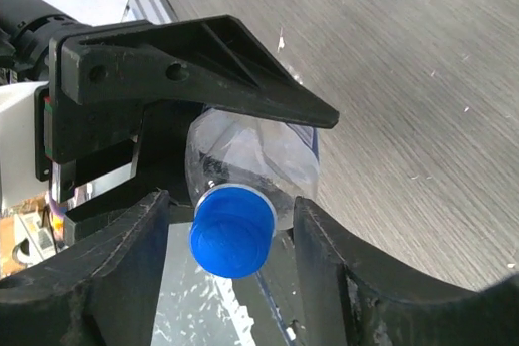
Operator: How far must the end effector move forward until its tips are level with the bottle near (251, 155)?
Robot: 0.033 metres.
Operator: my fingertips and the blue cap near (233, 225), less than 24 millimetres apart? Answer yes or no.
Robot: Yes.
